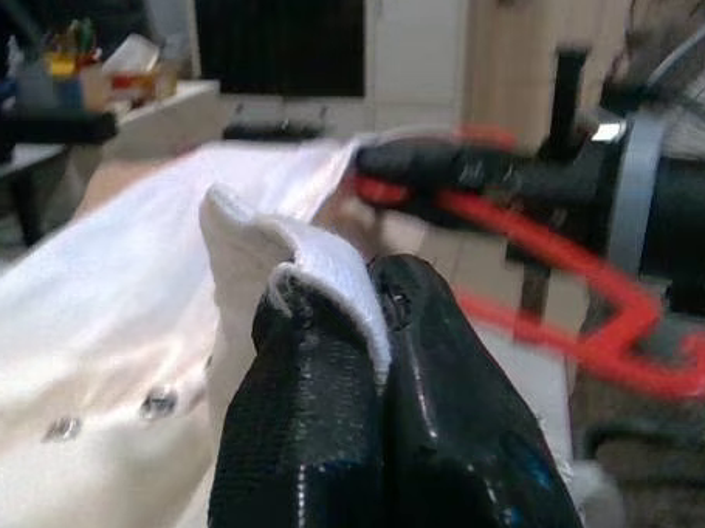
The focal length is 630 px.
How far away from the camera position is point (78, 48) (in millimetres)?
1035

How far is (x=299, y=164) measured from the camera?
0.968ft

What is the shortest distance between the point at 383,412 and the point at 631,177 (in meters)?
0.20

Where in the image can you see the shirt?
[115, 370]

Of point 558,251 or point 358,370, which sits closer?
point 358,370

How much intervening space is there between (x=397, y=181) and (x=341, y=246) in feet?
0.63

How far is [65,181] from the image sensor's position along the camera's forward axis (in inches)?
38.12

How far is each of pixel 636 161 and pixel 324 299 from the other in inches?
7.74

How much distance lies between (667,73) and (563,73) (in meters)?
0.42

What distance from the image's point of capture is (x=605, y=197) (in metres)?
0.24

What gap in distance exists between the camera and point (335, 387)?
6.2cm

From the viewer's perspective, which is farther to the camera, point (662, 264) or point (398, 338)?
point (662, 264)

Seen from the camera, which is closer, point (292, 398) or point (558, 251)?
point (292, 398)

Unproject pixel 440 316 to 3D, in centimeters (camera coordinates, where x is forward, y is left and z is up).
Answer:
(7.3, -1.0, -0.6)

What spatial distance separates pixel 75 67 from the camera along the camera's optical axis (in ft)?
3.34

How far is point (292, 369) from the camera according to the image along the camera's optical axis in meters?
0.06

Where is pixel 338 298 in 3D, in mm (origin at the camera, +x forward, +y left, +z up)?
(69, 2, -4)

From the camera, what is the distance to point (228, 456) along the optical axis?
0.06 meters
